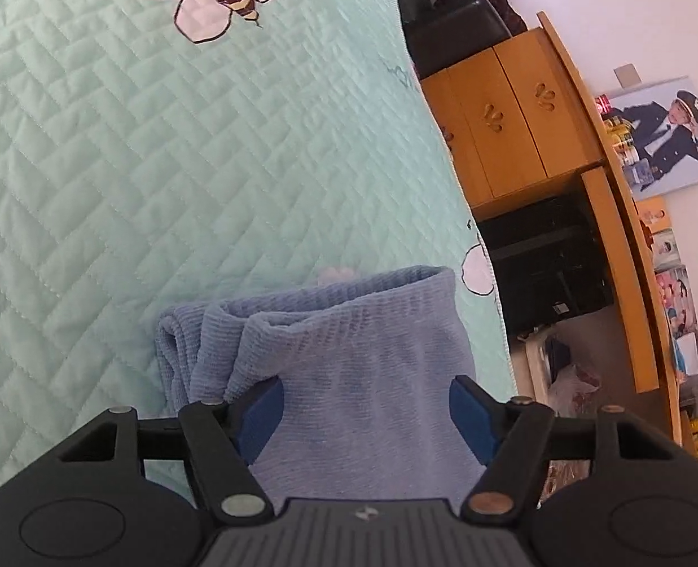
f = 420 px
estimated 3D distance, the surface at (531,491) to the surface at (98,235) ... 158 mm
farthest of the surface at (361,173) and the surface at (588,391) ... The surface at (588,391)
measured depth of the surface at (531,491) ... 66 mm
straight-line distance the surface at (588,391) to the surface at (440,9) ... 1195 mm
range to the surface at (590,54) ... 1200 mm
